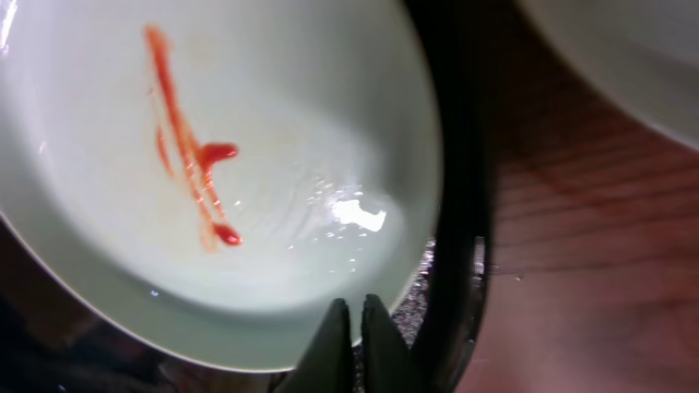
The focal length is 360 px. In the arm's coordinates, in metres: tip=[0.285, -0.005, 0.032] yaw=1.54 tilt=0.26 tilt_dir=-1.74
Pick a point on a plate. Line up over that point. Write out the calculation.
Plate: pixel (218, 218)
Spot straight below the gripper: (375, 245)
Error right in the image ≈ -0.066 m
Error up in the image ≈ 0.003 m
Image right, in the arm's axes = (cos(yaw), sin(yaw)) = (cos(1.54), sin(1.54)) = (0.031, 1.000)
Image up, in the arm's axes = (-sin(yaw), cos(yaw)) = (-1.000, 0.031)
Move = error right × image right + error up × image up = -0.066 × (0.031, 1.000) + 0.003 × (-1.000, 0.031) = (-0.005, -0.066) m
Goal = tip + move = (0.285, -0.005) + (-0.005, -0.066) = (0.280, -0.071) m
Distance to move = √((-0.005)² + (-0.066)²) = 0.066 m
Lined up before moving (within 0.02 m)? 0.066 ≥ 0.02, so no
